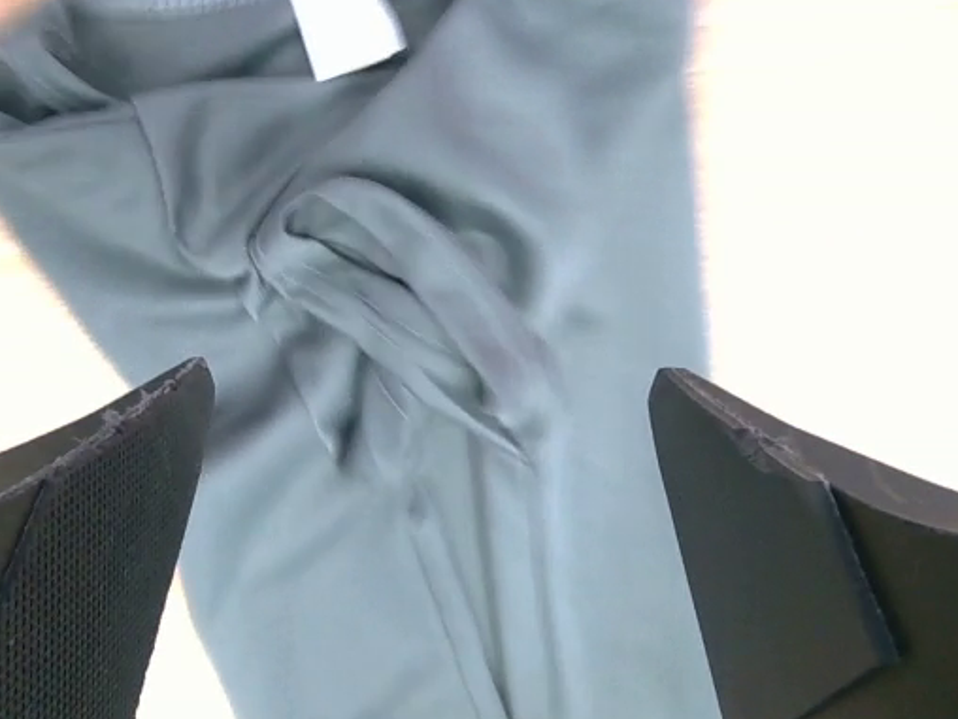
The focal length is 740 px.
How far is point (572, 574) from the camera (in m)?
0.346
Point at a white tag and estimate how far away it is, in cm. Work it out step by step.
Location: (349, 27)
Edge pixels: (301, 29), (387, 1)
Size in pixels = √((387 - 301)² + (29 - 1)²) = 90 px
True size ≈ 3.1 cm
Depth = focal length × true size / size in pixels = 740 × 3.1 / 90 = 25.5 cm
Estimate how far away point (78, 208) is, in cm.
23.4
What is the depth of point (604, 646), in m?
0.365
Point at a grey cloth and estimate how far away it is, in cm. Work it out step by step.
Location: (421, 257)
Edge pixels: (70, 307), (697, 274)
Size in pixels = √((697 - 70)² + (307 - 274)²) = 628 px
True size ≈ 24.6 cm
Depth = focal length × true size / size in pixels = 740 × 24.6 / 628 = 29.0 cm
